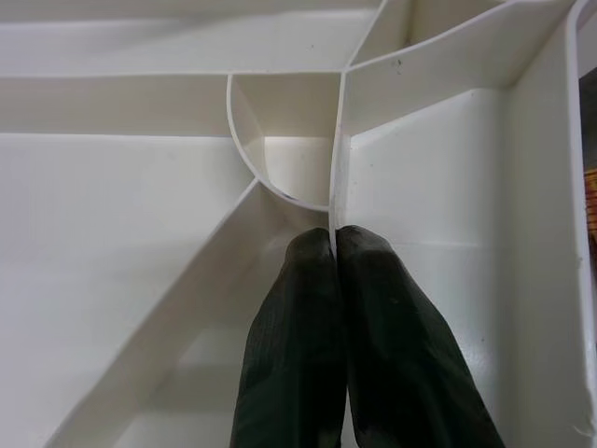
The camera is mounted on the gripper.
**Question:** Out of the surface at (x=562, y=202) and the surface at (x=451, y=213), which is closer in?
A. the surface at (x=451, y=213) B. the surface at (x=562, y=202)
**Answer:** B

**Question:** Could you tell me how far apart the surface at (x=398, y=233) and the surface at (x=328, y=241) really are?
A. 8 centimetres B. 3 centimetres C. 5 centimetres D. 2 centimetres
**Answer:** B

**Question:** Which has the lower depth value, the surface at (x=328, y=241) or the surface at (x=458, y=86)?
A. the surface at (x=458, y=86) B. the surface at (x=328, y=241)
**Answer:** B

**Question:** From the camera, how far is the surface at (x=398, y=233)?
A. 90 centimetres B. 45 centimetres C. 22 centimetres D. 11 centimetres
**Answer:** D

